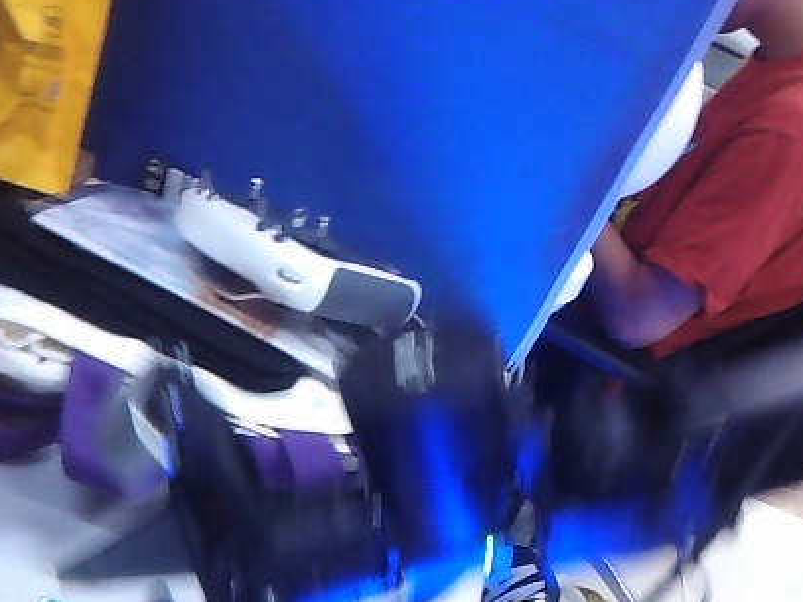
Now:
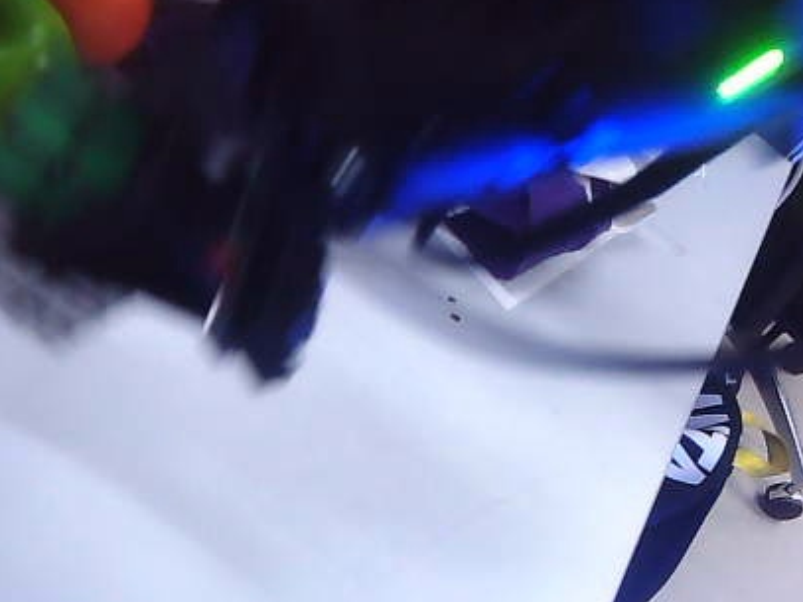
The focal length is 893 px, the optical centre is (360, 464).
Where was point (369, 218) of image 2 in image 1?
moved
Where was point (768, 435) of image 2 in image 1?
[584, 590]
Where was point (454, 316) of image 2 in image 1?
hidden
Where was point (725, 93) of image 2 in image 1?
moved
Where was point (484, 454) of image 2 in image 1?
out of view
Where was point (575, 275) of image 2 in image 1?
hidden
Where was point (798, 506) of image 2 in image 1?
out of view
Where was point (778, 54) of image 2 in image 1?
moved
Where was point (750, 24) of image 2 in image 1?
moved
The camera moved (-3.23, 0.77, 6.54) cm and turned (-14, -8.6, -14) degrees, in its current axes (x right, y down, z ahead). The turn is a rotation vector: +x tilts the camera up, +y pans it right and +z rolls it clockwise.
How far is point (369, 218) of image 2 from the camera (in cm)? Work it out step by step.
In image 1: it moved, so can't triangulate
Depth ~ 23.0 cm
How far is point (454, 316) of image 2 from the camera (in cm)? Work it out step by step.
In image 1: hidden, so can't triangulate
Depth ~ 49.0 cm
